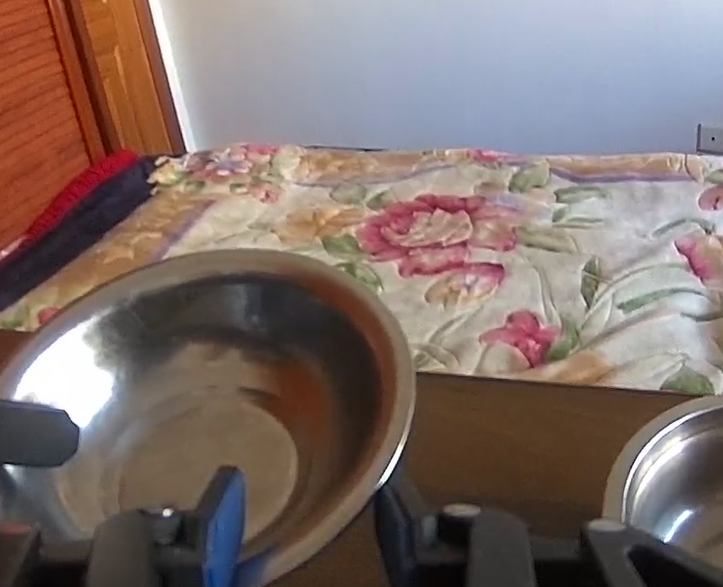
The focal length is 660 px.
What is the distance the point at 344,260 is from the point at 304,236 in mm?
118

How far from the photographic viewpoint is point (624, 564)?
0.077 m

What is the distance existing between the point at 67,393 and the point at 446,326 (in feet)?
2.324

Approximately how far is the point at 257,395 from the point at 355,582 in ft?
0.342

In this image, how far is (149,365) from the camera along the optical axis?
197mm

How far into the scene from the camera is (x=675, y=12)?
1627 mm

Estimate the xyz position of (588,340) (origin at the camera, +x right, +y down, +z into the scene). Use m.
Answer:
(0.285, 0.057, 0.802)

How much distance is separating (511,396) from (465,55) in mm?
1801

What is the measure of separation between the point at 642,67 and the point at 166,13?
1617 mm

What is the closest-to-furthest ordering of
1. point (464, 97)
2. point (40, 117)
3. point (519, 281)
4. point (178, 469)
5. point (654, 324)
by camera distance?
1. point (178, 469)
2. point (654, 324)
3. point (519, 281)
4. point (40, 117)
5. point (464, 97)

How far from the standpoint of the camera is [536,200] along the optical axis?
1.137 m

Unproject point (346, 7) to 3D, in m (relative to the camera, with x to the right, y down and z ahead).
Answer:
(-0.037, -0.903, 1.975)

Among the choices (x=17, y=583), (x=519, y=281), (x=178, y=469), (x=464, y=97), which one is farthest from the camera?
(x=464, y=97)

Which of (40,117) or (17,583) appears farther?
(40,117)

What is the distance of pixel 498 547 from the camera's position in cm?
8.5

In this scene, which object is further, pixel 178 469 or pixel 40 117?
pixel 40 117

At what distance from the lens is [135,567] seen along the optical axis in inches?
3.04

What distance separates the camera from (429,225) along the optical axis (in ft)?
3.610

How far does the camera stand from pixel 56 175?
1.219 metres

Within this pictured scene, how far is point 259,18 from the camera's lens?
82.34 inches

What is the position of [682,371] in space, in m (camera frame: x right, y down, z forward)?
(0.381, 0.088, 0.723)

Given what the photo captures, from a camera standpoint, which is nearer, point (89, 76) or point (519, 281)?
point (519, 281)

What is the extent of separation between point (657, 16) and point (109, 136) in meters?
1.493
